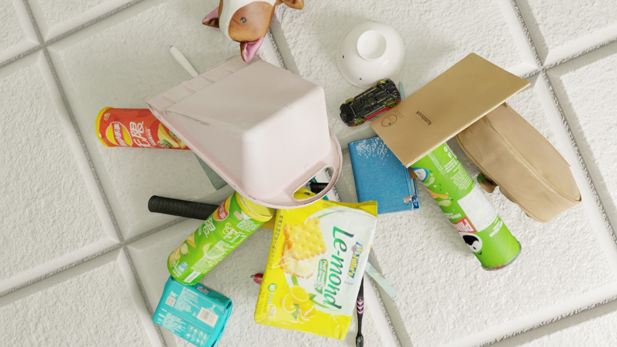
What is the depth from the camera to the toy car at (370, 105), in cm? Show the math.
Opposite edges: (341, 120), (397, 87)
Real size parallel to the image plane ≈ 11.1 cm
Size in pixels = sqrt((397 - 341)^2 + (120 - 87)^2) = 65 px
Focal length ≈ 440 px
Distance from the camera = focal length * real size / size in pixels = 440 * 11.1 / 65 = 75.1 cm
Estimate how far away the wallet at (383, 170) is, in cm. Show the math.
Opposite edges: (377, 136), (390, 212)
Real size parallel to the image plane ≈ 13.2 cm
Size in pixels = sqrt((390 - 377)^2 + (212 - 136)^2) = 77 px
Distance from the camera = focal length * real size / size in pixels = 440 * 13.2 / 77 = 75.4 cm
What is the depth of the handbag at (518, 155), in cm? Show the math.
Opposite edges: (477, 120), (557, 215)
Real size parallel to the image plane ≈ 19.4 cm
Size in pixels = sqrt((557 - 477)^2 + (215 - 120)^2) = 124 px
Distance from the camera = focal length * real size / size in pixels = 440 * 19.4 / 124 = 68.8 cm
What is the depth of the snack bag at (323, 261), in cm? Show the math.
Opposite edges: (330, 200), (300, 331)
Real size parallel to the image plane ≈ 21.8 cm
Size in pixels = sqrt((330 - 300)^2 + (331 - 200)^2) = 134 px
Distance from the camera = focal length * real size / size in pixels = 440 * 21.8 / 134 = 71.6 cm
